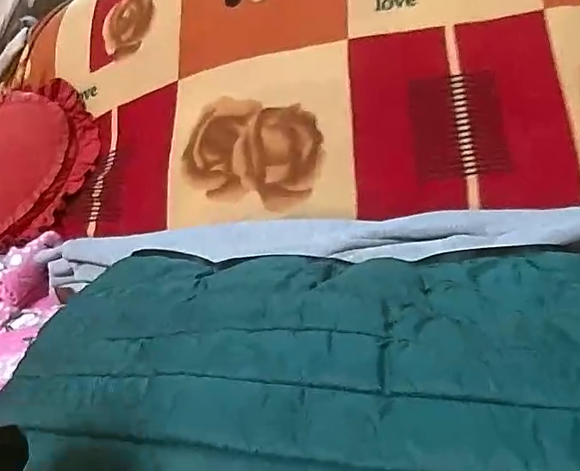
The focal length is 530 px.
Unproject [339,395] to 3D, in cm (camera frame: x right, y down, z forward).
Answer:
(2.4, 8.0, 25.6)

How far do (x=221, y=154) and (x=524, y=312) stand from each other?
1.705 ft

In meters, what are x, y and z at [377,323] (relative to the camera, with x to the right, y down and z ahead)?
(0.051, 0.051, 0.303)

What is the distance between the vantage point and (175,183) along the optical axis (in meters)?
0.752

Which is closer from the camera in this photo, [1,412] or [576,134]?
[1,412]

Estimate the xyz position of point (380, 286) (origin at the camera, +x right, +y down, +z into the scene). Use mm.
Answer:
(61, 34, 354)

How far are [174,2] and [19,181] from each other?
14.13 inches

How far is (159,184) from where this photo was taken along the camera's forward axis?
0.763 metres

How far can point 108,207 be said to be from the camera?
2.581 ft

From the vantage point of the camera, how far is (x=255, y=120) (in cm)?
72.2

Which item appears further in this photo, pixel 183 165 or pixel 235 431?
pixel 183 165

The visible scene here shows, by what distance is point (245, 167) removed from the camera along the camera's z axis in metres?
0.716

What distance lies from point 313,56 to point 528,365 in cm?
56.4

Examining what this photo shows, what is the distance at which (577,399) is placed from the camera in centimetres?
22.2

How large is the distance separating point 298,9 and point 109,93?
0.334 m

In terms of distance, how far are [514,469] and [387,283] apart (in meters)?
0.173

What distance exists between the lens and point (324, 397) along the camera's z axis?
257 mm

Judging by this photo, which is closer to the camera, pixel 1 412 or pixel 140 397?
pixel 140 397

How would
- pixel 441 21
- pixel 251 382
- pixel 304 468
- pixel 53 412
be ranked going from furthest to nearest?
pixel 441 21, pixel 53 412, pixel 251 382, pixel 304 468

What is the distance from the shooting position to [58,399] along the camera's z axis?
1.071 feet

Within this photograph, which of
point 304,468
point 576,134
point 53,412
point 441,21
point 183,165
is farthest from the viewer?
point 183,165

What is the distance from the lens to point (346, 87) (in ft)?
2.249

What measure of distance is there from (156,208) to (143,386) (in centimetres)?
48.0
